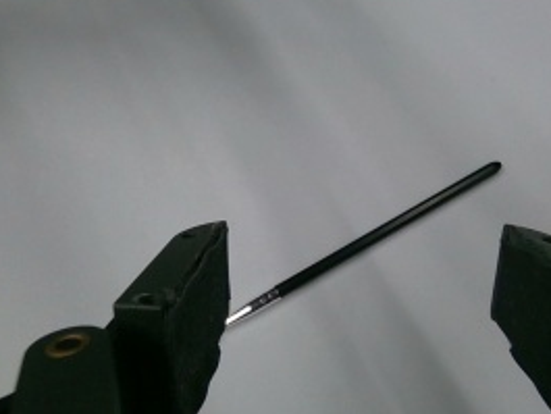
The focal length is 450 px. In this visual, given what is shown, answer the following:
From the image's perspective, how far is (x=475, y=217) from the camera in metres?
0.19

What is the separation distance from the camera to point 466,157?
0.20m

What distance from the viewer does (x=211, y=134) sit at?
0.23 m

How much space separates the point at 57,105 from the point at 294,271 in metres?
0.16

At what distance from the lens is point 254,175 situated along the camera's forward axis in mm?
218

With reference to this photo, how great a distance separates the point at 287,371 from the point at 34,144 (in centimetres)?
17.8

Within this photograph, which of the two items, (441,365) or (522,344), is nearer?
(522,344)

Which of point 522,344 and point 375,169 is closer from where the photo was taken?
point 522,344

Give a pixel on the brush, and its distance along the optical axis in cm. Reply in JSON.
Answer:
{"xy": [366, 242], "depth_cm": 19.2}

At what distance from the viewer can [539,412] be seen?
0.15 m

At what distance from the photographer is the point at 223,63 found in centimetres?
25.0

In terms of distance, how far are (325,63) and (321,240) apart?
9.9cm

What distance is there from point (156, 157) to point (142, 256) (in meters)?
0.05

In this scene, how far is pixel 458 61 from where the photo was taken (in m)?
0.22

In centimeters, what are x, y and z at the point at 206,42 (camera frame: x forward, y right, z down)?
(25.8, -3.7, -9.1)

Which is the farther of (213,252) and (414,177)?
(414,177)

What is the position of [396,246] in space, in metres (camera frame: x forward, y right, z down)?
(0.191, 0.052, 0.017)

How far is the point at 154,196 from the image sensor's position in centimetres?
22.3
